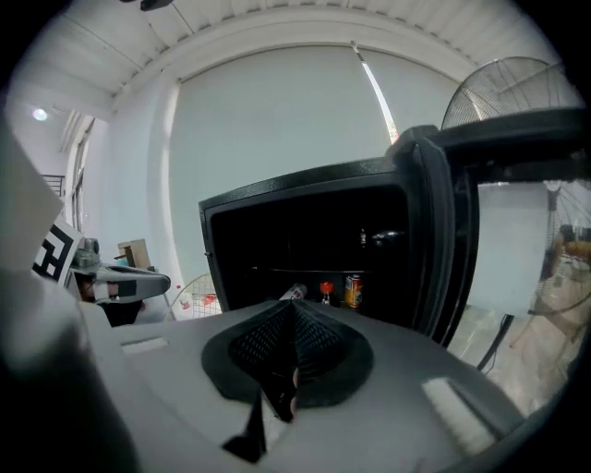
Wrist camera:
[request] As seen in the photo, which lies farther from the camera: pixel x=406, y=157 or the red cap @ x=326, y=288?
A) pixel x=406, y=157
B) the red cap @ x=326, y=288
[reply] B
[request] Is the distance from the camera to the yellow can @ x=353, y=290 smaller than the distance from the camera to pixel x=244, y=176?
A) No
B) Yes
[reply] B
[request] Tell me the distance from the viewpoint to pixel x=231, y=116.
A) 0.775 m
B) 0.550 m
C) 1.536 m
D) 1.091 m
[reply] A
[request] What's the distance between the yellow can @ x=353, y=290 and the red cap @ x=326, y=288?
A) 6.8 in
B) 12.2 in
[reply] A
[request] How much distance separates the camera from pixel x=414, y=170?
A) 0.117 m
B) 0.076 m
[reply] A
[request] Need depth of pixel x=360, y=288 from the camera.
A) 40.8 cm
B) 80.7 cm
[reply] A
